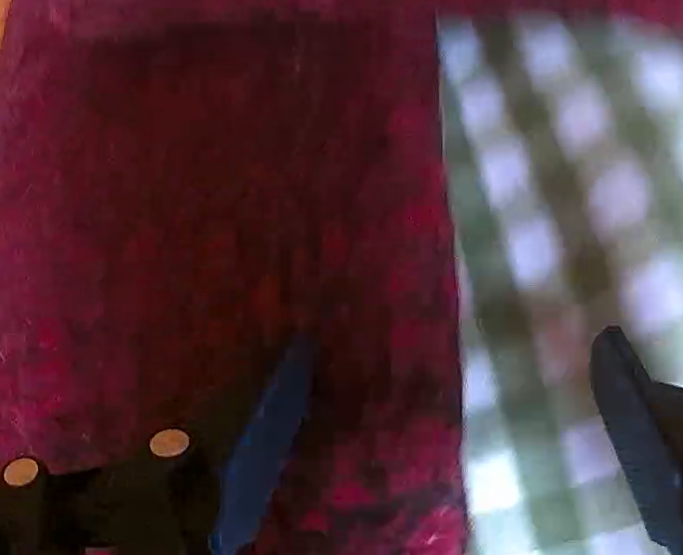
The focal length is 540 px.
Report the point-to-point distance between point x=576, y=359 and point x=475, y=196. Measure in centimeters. Straight line: 5.6 centimetres.
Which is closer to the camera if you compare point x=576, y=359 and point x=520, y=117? Going with point x=576, y=359.
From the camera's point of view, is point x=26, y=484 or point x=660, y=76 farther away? Farther: point x=660, y=76
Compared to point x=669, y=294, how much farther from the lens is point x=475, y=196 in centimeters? Point x=475, y=196 is 3.8 centimetres farther back.
